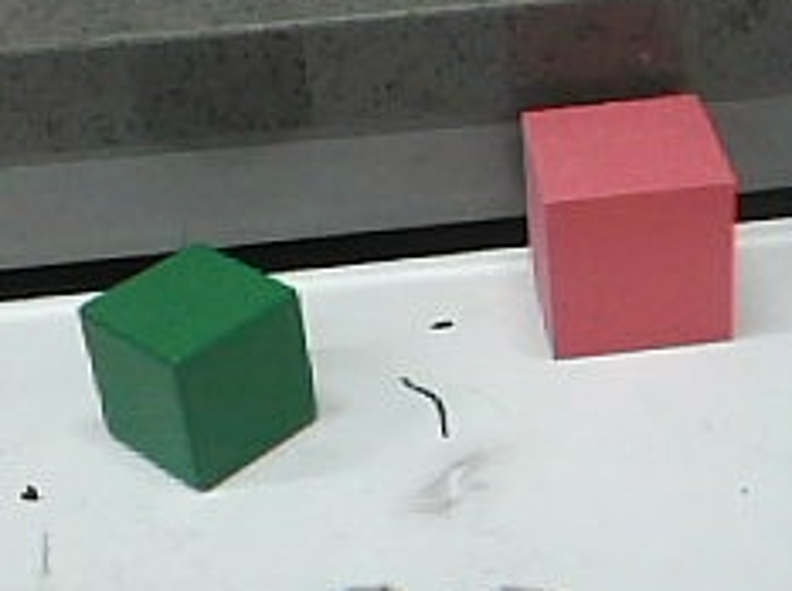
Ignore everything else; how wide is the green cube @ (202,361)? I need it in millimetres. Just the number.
69
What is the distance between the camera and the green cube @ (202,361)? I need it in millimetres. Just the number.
478
